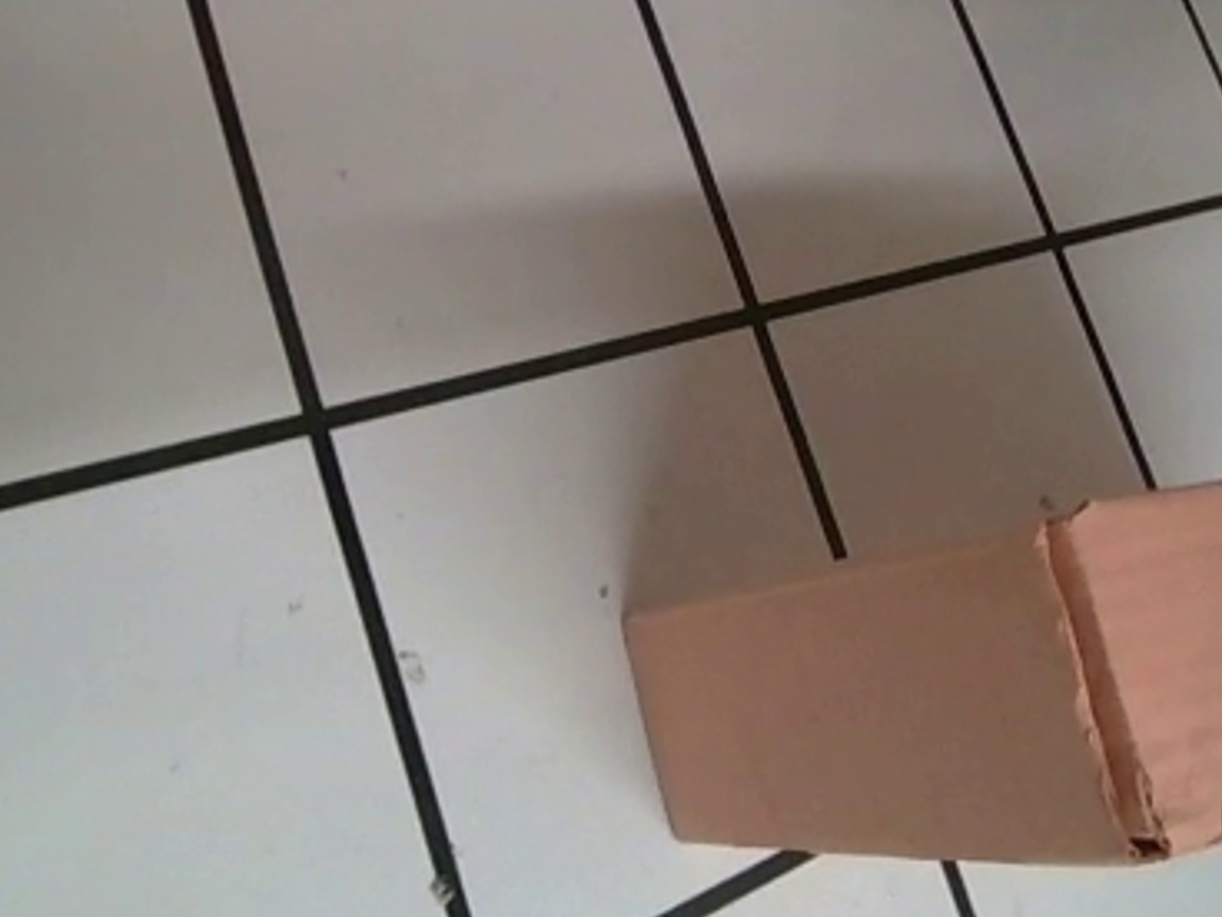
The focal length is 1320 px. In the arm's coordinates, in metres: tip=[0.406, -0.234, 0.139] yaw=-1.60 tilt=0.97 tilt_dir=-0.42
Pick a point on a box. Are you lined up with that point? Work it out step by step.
Box: pixel (901, 692)
Going straight down, the gripper lands at: (171, 805)
Error right in the image ≈ 0.082 m
Error up in the image ≈ 0.014 m
Image right, in the arm's axes = (cos(yaw), sin(yaw)) = (cos(-1.60), sin(-1.60)) = (-0.029, -1.000)
Image up, in the arm's axes = (-sin(yaw), cos(yaw)) = (1.000, -0.029)
Move = error right × image right + error up × image up = 0.082 × (-0.029, -1.000) + 0.014 × (1.000, -0.029) = (0.012, -0.082) m
New position = tip + move = (0.406, -0.234) + (0.012, -0.082) = (0.418, -0.316) m
Length of the move = √(0.012² + (-0.082)²) = 0.083 m
Lined up (within 0.02 m)? 0.083 ≥ 0.02, so no
